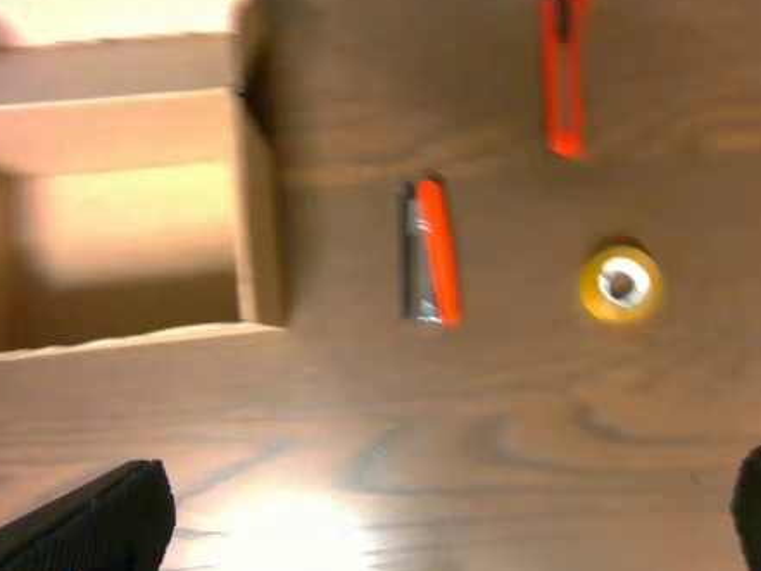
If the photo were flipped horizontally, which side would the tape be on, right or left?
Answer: left
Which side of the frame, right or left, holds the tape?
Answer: right
